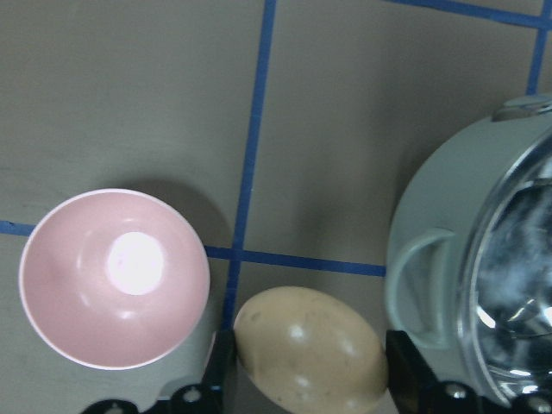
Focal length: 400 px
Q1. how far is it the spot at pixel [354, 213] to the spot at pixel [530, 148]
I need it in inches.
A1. approx. 6.2 inches

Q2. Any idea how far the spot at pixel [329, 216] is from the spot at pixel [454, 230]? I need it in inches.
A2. approx. 5.2 inches

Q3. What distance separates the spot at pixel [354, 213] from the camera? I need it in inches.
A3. approx. 14.0 inches

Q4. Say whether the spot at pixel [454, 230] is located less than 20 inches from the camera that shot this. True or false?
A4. true

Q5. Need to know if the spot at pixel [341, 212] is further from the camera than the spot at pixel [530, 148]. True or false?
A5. true

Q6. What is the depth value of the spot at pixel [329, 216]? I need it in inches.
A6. approx. 13.9 inches

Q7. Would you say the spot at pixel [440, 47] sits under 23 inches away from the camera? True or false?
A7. true

